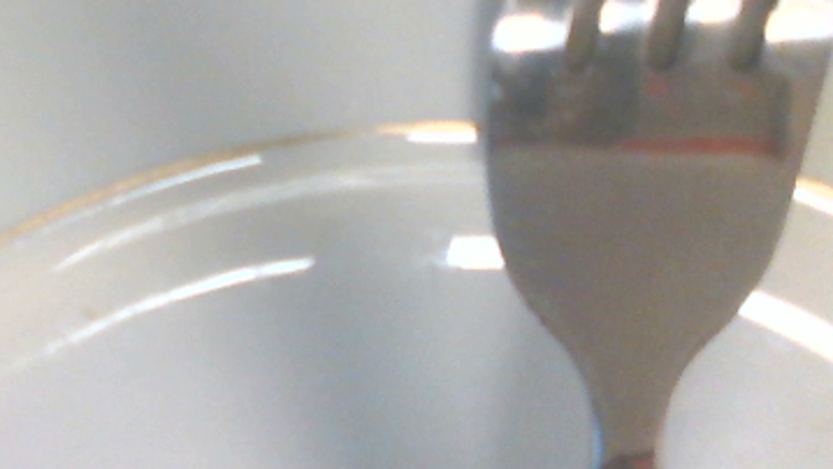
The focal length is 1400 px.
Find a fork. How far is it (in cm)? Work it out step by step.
Pixel: (655, 84)
Edges: (488, 133), (784, 218)
Size in pixels = sqrt((784 - 488)**2 + (218 - 133)**2) = 308 px
True size ~ 2.6 cm
Depth = focal length * true size / size in pixels = 1400 * 2.6 / 308 = 11.8 cm
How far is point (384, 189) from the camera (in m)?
0.126
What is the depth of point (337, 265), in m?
0.129
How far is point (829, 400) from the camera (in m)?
0.131
